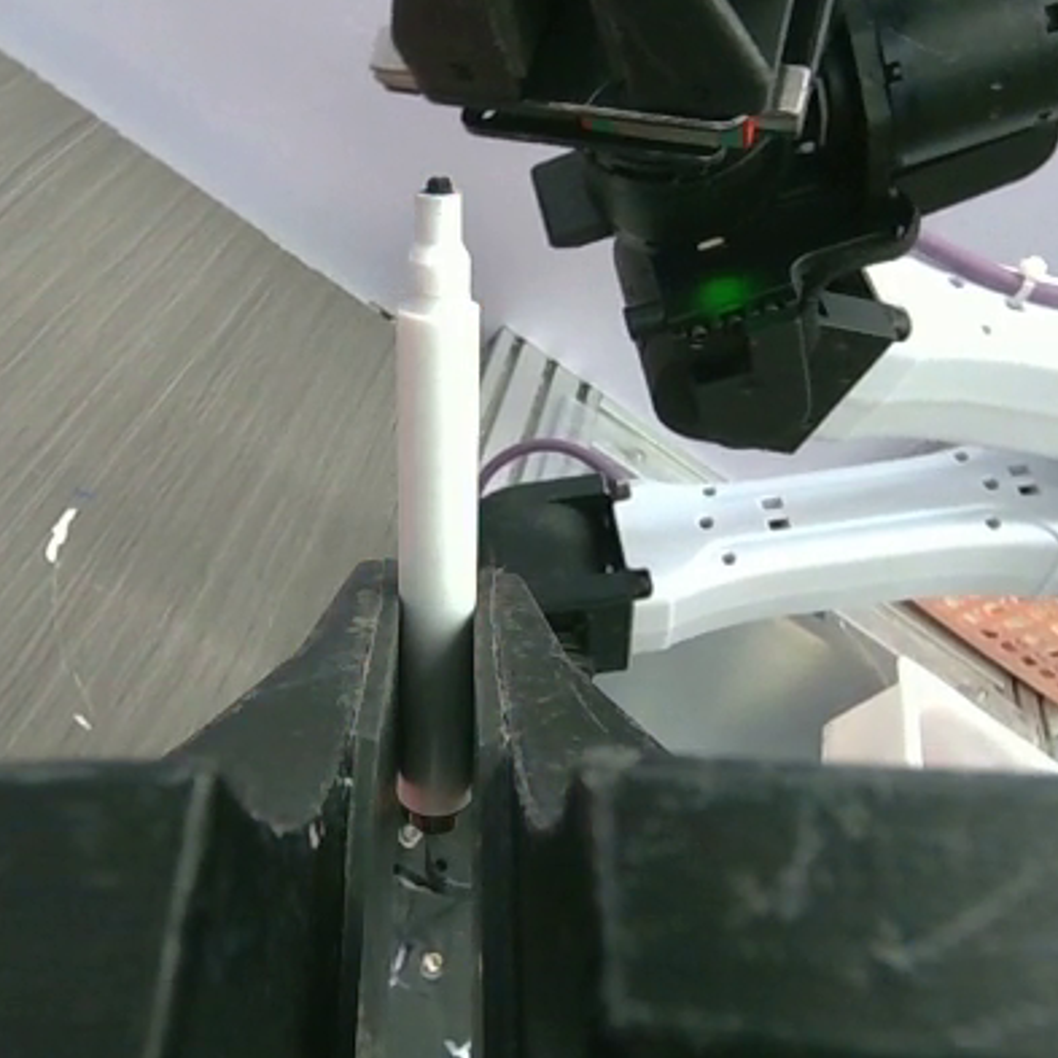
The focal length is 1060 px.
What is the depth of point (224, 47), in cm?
67.9
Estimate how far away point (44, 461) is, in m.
0.50
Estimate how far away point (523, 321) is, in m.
0.76
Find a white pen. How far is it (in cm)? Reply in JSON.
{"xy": [437, 329], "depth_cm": 11.3}
